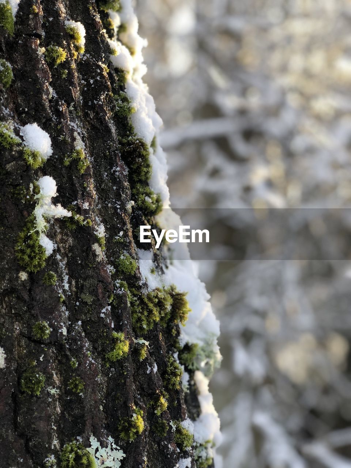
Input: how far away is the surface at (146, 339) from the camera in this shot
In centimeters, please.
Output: That's 53.9 cm.
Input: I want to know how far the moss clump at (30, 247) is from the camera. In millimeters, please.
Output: Roughly 464 mm from the viewpoint.
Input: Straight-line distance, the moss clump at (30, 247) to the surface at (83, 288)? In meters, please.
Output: That's roughly 0.059 m.
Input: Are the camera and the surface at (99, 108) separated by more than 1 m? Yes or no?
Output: no
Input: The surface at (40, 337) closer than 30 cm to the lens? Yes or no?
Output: no
